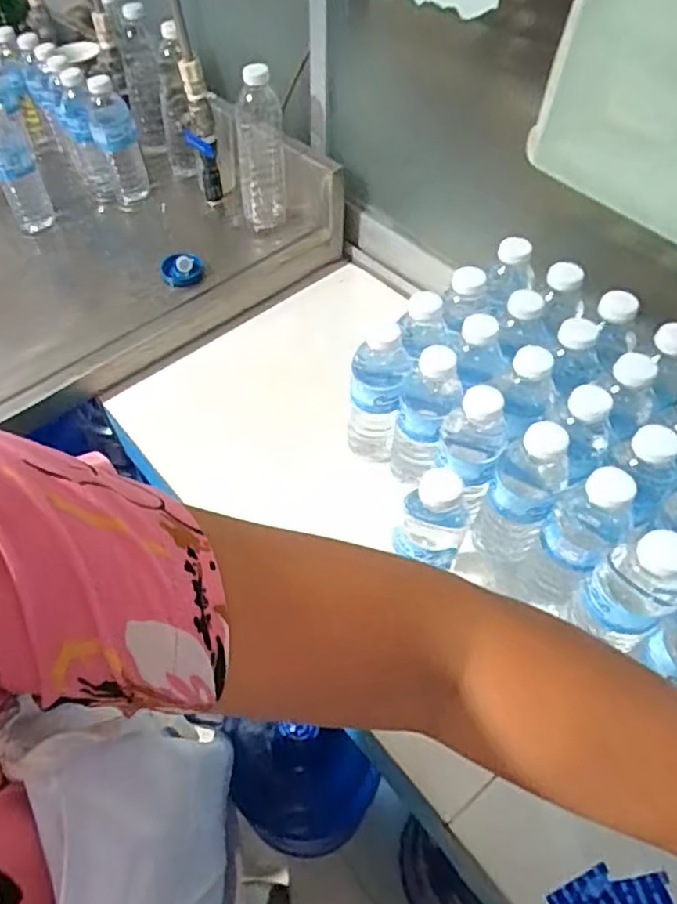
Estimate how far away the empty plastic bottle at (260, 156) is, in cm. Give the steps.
Opposite edges: (255, 62), (268, 229)
Real size ≈ 22.6 cm
Size in pixels = sqrt((268 - 255)^2 + (229 - 62)^2) = 168 px
Focal length ≈ 620 px
Distance = focal length * real size / size in pixels = 620 * 22.6 / 168 = 83.4 cm
